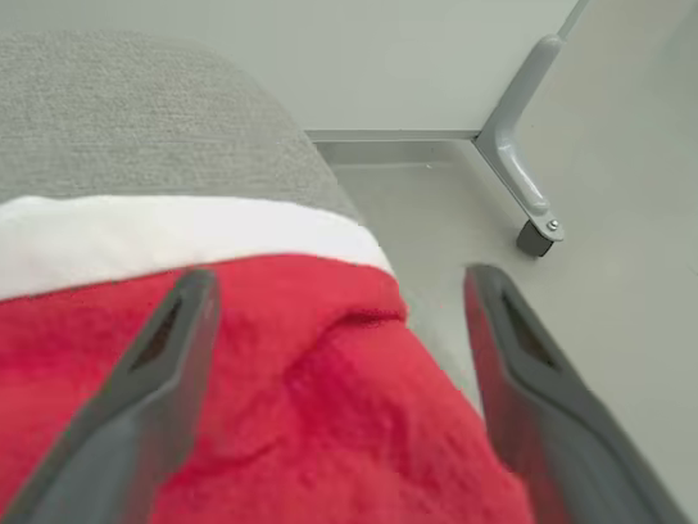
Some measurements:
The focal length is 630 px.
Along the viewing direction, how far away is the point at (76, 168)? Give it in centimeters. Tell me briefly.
Measured from the camera, the point at (76, 168) is 23.5cm away.

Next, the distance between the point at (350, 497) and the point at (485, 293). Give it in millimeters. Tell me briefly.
distance from the point at (350, 497) to the point at (485, 293) is roughly 85mm

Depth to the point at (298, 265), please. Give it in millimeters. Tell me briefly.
Measured from the camera, the point at (298, 265) is 187mm away.

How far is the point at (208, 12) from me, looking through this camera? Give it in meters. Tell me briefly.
Relative to the camera, the point at (208, 12) sits at a depth of 0.600m.

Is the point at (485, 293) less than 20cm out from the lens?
Yes.

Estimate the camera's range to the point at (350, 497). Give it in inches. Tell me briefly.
Relative to the camera, the point at (350, 497) sits at a depth of 6.4in.

